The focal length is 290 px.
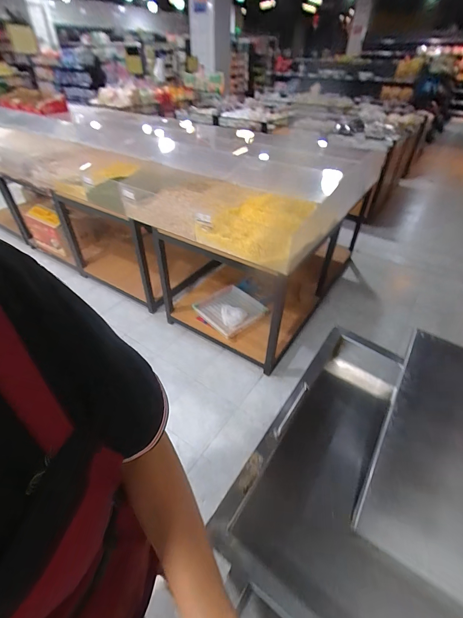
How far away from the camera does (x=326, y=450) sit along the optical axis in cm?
50.1

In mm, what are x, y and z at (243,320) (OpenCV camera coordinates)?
(75, 71, 1844)

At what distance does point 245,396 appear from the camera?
1.571 metres

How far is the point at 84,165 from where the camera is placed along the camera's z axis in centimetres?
220.7

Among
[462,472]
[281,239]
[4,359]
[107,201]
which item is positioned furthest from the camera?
[107,201]

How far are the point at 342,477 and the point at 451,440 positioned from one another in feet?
0.636

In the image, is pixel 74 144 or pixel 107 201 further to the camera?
pixel 74 144

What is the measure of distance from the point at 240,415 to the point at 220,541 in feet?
3.894

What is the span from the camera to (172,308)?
1989 millimetres

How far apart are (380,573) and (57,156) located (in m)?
2.950

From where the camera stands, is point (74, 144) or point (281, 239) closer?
point (281, 239)

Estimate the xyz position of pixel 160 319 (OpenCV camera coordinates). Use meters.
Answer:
(-0.488, 0.072, 2.006)

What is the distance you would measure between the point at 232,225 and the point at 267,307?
0.625 metres

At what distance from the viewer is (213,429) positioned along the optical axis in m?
1.473

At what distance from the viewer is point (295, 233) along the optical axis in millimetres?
1291

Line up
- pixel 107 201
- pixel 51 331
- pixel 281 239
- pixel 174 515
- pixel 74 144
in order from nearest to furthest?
pixel 51 331, pixel 174 515, pixel 281 239, pixel 107 201, pixel 74 144

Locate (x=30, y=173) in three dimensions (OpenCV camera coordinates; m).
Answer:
(-1.466, -0.983, 2.115)

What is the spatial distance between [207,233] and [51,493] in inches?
49.46

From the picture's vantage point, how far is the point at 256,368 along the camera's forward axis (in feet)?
5.570

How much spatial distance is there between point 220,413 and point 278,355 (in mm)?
498

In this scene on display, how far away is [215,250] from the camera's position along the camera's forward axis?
53.79 inches

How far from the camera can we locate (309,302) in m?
2.089

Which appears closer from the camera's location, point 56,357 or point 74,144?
point 56,357
